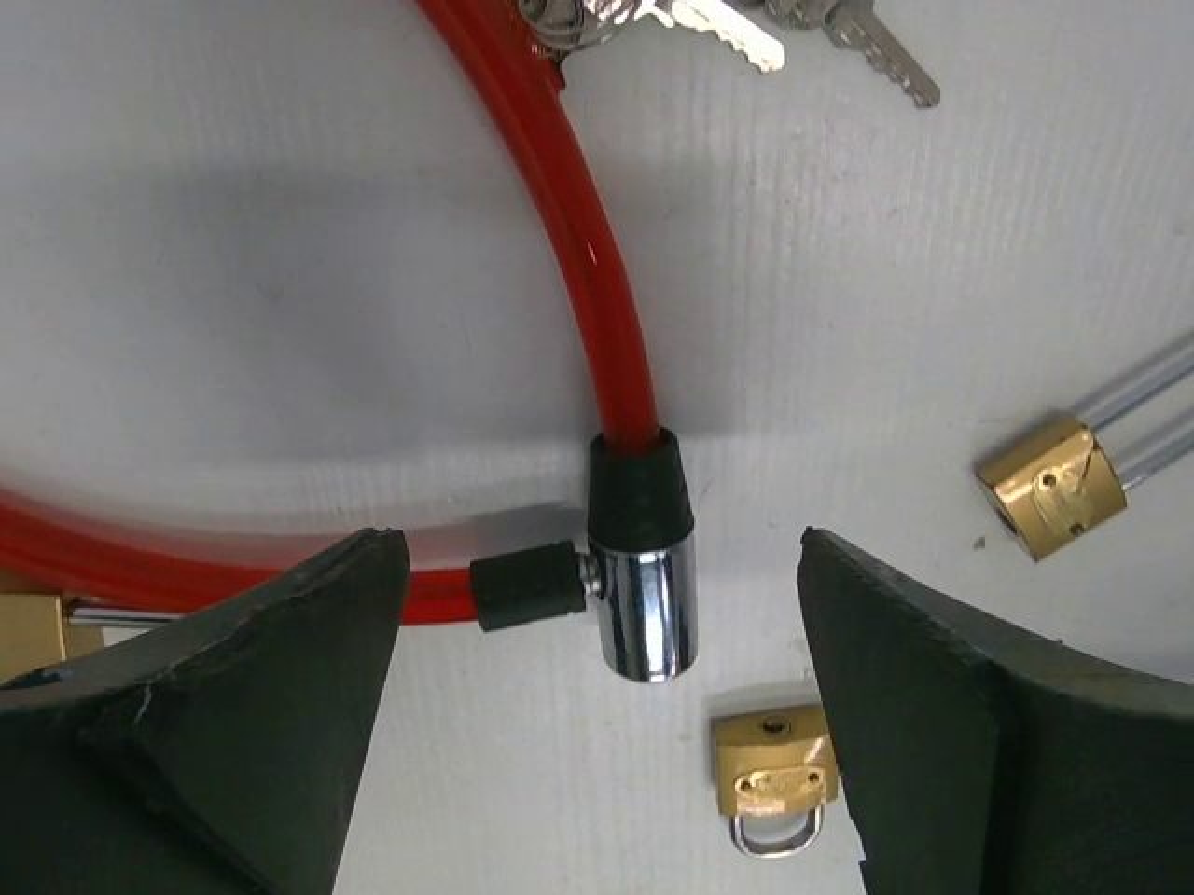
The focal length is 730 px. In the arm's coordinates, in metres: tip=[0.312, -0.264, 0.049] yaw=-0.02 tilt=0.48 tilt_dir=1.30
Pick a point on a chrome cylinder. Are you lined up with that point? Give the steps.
Chrome cylinder: at (648, 588)
Going straight down, the gripper lands at: (591, 512)
Gap right in the image ≈ 0.011 m
Gap up in the image ≈ -0.017 m
Image right, in the arm's axes = (cos(yaw), sin(yaw)) = (cos(-0.02), sin(-0.02)) = (1.000, -0.020)
Image up, in the arm's axes = (-sin(yaw), cos(yaw)) = (0.020, 1.000)
Move = gap right · image right + gap up · image up = 0.011 · (1.000, -0.020) + (-0.017) · (0.020, 1.000) = (0.011, -0.017) m
New position = tip + move = (0.312, -0.264) + (0.011, -0.017) = (0.323, -0.281) m
Distance to move = √(0.011² + (-0.017)²) = 0.02025 m
Lined up (within 0.02 m)? 0.02025 ≥ 0.02, so no
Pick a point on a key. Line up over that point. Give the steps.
Key: at (739, 38)
Going straight down, the gripper lands at: (591, 512)
Gap right in the image ≈ 0.030 m
Gap up in the image ≈ 0.094 m
Image right, in the arm's axes = (cos(yaw), sin(yaw)) = (cos(-0.02), sin(-0.02)) = (1.000, -0.020)
Image up, in the arm's axes = (-sin(yaw), cos(yaw)) = (0.020, 1.000)
Move = gap right · image right + gap up · image up = 0.030 · (1.000, -0.020) + 0.094 · (0.020, 1.000) = (0.032, 0.093) m
New position = tip + move = (0.312, -0.264) + (0.032, 0.093) = (0.344, -0.171) m
Distance to move = √(0.032² + 0.093²) = 0.098 m
Lined up already (within 0.02 m)? 0.098 ≥ 0.02, so no
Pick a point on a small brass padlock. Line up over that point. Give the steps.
Small brass padlock: at (773, 756)
Going straight down, the gripper lands at: (591, 512)
Gap right in the image ≈ 0.052 m
Gap up in the image ≈ -0.086 m
Image right, in the arm's axes = (cos(yaw), sin(yaw)) = (cos(-0.02), sin(-0.02)) = (1.000, -0.020)
Image up, in the arm's axes = (-sin(yaw), cos(yaw)) = (0.020, 1.000)
Move = gap right · image right + gap up · image up = 0.052 · (1.000, -0.020) + (-0.086) · (0.020, 1.000) = (0.050, -0.087) m
New position = tip + move = (0.312, -0.264) + (0.050, -0.087) = (0.362, -0.351) m
Distance to move = √(0.050² + (-0.087)²) = 0.100 m
Lined up already (within 0.02 m)? 0.100 ≥ 0.02, so no
